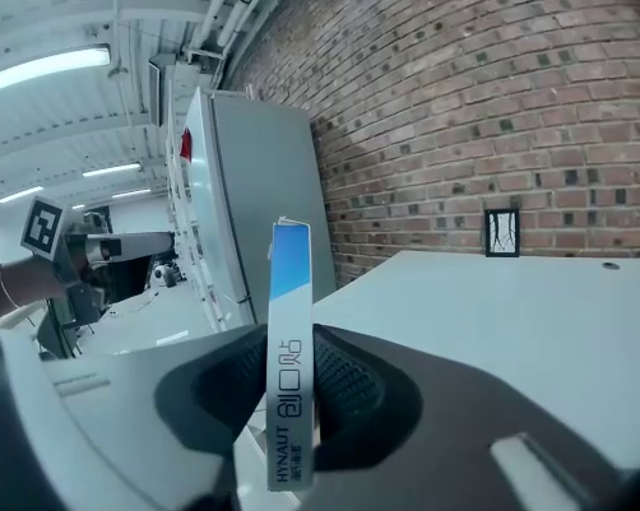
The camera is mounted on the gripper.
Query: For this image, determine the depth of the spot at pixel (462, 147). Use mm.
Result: Depth: 521 mm.
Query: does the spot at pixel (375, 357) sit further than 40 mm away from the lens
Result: Yes
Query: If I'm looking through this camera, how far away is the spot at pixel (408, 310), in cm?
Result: 42.3 cm, roughly.
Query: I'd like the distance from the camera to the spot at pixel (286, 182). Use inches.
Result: Its depth is about 31.5 in.
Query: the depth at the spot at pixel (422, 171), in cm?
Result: It's about 64.8 cm away.
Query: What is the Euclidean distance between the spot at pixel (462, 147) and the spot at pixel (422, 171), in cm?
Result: Estimated: 16.5 cm.
